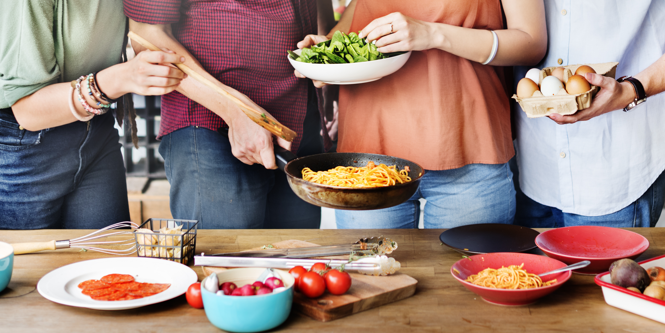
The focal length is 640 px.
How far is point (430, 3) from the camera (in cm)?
134.3
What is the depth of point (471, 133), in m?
1.380
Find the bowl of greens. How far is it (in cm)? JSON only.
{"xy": [346, 60], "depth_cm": 130.4}
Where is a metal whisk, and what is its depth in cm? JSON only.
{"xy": [87, 242], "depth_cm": 127.4}
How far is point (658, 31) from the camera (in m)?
1.326
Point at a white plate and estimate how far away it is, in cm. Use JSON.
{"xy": [105, 266], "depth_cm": 113.5}
